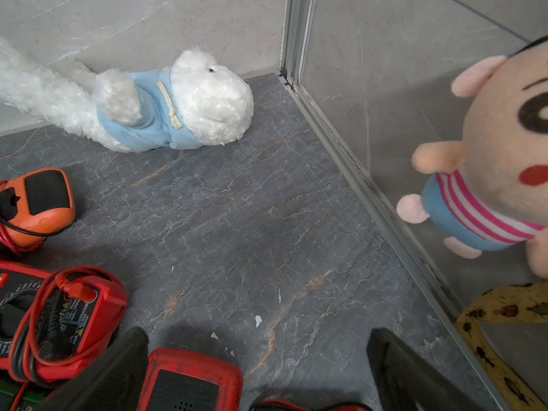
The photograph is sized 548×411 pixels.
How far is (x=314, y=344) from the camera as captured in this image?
0.779 feet

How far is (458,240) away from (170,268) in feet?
0.99

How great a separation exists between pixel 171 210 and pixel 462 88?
0.31 metres

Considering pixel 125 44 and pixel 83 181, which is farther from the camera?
pixel 125 44

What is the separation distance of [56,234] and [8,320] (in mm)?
107

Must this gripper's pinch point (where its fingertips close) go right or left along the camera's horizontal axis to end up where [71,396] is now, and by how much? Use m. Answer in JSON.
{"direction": "left", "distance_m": 0.049}

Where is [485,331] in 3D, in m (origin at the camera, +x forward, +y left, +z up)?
(0.291, -0.254, -0.142)

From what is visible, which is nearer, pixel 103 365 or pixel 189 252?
pixel 103 365

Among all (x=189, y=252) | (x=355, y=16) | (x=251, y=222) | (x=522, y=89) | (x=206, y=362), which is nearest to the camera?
(x=522, y=89)

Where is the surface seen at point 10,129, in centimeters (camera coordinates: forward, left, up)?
(35.6, 43.4, 11.7)

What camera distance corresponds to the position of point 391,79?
0.32 meters

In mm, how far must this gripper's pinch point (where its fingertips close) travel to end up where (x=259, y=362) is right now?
162

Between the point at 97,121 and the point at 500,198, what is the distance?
0.39 m

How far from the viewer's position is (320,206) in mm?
316

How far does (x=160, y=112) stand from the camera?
275 mm

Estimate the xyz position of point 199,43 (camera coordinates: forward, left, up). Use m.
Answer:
(0.395, 0.131, 0.263)

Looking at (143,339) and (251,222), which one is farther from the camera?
(251,222)

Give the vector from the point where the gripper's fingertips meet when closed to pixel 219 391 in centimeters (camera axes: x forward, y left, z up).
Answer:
(9.2, 4.1, -9.2)

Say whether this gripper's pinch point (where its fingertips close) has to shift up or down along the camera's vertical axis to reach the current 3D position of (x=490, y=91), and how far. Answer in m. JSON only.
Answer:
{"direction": "up", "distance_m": 0.117}

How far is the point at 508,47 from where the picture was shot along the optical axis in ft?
0.68

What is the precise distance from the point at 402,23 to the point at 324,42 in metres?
0.15

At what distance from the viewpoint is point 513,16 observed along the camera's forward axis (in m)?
0.20

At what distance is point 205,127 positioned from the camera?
0.29 metres

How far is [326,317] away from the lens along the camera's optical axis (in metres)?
0.25

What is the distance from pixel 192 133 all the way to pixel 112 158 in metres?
0.14

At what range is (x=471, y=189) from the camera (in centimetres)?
19.1

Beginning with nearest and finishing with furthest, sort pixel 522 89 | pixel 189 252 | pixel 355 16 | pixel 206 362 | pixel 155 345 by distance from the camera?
pixel 522 89
pixel 206 362
pixel 155 345
pixel 189 252
pixel 355 16
